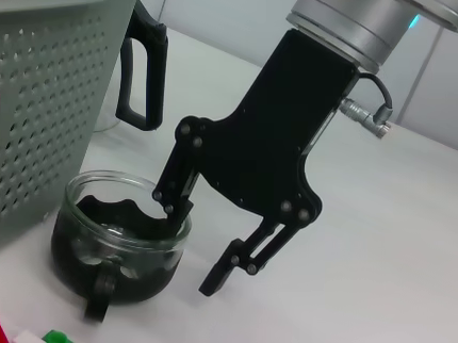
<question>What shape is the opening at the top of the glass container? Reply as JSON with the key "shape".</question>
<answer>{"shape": "round"}</answer>
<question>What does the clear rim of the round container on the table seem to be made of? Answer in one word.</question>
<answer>Glass</answer>
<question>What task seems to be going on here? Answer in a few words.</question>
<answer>Robot gripper reaching for a cup</answer>
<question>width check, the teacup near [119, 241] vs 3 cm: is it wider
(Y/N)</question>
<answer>Y</answer>
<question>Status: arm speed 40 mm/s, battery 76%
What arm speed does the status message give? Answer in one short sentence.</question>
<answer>The arm speed is 40 mm/s.</answer>
